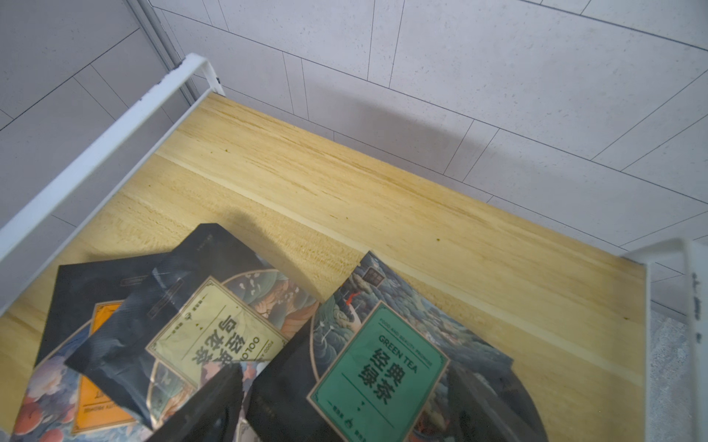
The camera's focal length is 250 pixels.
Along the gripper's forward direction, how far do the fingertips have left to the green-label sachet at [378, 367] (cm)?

I'd say 0.7 centimeters.

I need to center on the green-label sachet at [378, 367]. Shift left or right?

I'm going with right.

